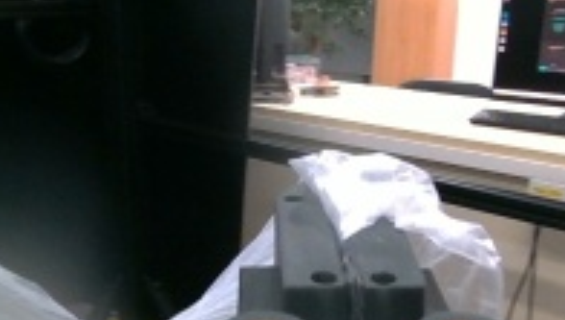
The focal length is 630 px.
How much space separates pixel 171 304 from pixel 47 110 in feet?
2.055

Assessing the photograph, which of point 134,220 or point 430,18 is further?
point 430,18

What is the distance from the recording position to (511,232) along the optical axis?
1.461 metres

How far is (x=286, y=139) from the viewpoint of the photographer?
1.794 m

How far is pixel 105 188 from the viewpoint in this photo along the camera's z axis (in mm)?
1734

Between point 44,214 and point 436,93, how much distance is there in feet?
4.387

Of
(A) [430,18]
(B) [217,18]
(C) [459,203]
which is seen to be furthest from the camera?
(A) [430,18]

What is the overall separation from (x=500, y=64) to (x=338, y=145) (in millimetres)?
550

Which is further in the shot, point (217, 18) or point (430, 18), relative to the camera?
point (430, 18)

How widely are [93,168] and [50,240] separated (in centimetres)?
22.9

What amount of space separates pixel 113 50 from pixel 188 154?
1.048 feet

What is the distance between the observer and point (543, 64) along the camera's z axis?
68.67 inches

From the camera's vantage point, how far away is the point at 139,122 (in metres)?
1.655

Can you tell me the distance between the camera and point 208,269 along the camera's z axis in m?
1.687

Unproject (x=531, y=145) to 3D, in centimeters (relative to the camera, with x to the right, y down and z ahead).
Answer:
(56.7, -3.1, 143.8)

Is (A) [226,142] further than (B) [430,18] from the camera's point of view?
No

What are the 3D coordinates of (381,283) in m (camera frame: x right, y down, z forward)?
(0.013, 0.016, 0.083)

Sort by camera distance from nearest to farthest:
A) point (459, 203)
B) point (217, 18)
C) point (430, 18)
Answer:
point (459, 203), point (217, 18), point (430, 18)

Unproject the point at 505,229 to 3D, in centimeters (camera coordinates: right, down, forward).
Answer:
(52.3, 16.4, 146.8)

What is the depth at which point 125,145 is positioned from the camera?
1.649 metres

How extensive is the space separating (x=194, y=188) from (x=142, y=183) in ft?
0.561

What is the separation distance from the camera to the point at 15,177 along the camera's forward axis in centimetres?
155.8

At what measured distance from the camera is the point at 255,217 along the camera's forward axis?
6.598 ft
